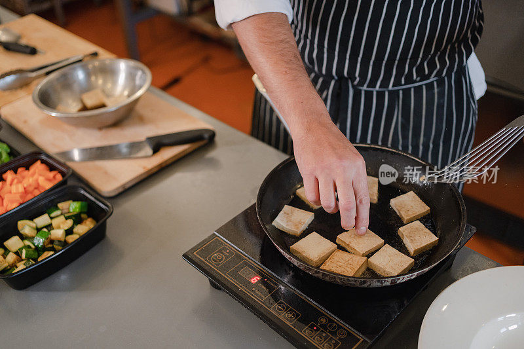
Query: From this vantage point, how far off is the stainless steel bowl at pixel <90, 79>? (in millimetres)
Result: Approx. 1375 millimetres
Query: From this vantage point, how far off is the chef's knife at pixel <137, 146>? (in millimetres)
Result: Approx. 1215 millimetres
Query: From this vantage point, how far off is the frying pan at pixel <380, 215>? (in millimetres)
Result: Approx. 1017 millimetres
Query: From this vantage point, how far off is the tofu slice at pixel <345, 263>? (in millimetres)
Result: Approx. 915 millimetres
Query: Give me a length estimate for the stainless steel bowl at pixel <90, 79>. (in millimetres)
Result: Approx. 239 millimetres
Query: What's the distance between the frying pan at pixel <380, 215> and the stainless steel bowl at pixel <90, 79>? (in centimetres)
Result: Approx. 69.0 centimetres
